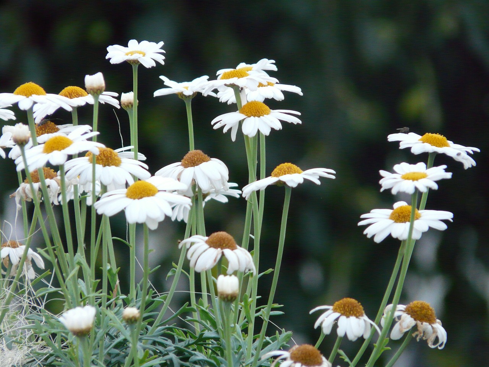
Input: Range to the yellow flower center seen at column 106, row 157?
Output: 47.6 cm
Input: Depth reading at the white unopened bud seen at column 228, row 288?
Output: 42.3 cm
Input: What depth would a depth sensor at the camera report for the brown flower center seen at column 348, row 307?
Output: 46.6 cm
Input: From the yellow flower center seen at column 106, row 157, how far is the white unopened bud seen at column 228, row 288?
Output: 11.8 cm
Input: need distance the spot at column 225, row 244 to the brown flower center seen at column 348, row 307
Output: 8.4 cm
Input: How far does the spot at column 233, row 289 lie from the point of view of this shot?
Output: 42.3 cm
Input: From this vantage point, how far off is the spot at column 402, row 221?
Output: 46.3 cm
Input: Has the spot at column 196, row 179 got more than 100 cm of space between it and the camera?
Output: nope
